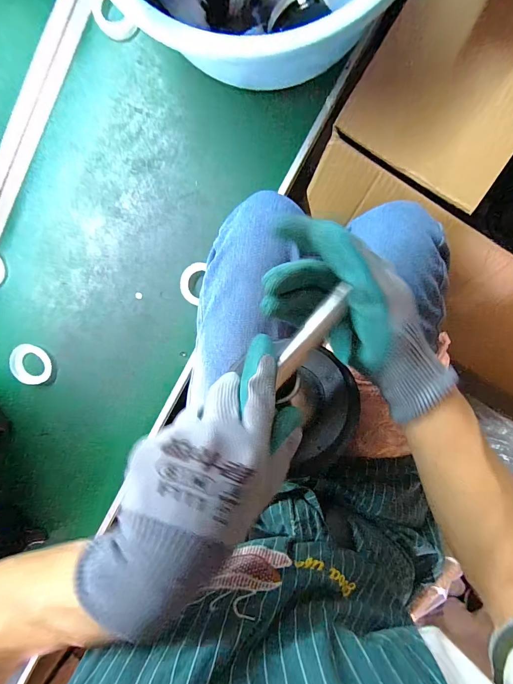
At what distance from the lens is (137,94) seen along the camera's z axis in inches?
19.47

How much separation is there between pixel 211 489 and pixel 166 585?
0.054 meters

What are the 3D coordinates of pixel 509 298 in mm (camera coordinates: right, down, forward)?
(366, -60, 469)

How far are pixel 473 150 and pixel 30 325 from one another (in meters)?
0.646

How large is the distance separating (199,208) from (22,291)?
0.961 ft

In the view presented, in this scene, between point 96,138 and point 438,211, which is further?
point 96,138

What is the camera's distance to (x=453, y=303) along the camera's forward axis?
0.518 m

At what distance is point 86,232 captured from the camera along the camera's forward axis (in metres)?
0.511

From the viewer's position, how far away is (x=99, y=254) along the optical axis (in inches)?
20.10

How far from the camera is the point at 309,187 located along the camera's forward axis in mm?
485

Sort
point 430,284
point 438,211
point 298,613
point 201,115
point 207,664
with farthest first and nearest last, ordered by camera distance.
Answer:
1. point 201,115
2. point 438,211
3. point 430,284
4. point 298,613
5. point 207,664

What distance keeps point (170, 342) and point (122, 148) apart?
27.2 centimetres

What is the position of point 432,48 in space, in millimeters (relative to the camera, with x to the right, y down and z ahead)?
(207, -339, 410)

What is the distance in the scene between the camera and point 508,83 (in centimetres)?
40.1

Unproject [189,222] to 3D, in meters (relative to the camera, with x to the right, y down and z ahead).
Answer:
(-0.091, -0.164, 0.494)

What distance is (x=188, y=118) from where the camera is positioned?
1.602ft

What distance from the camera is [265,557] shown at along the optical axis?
27.7 centimetres

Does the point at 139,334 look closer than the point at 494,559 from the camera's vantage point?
No

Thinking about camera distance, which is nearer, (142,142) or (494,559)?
(494,559)

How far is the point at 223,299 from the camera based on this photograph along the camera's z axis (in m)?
0.373

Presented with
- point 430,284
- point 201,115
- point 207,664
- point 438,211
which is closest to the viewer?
point 207,664

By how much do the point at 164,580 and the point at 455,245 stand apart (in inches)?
19.05

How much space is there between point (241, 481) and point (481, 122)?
0.492m
